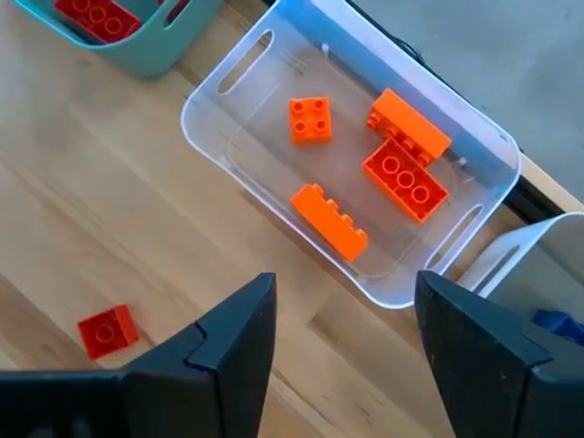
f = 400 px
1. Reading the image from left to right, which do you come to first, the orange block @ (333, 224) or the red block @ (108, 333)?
the red block
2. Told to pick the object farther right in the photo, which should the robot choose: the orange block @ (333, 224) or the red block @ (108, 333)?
the orange block
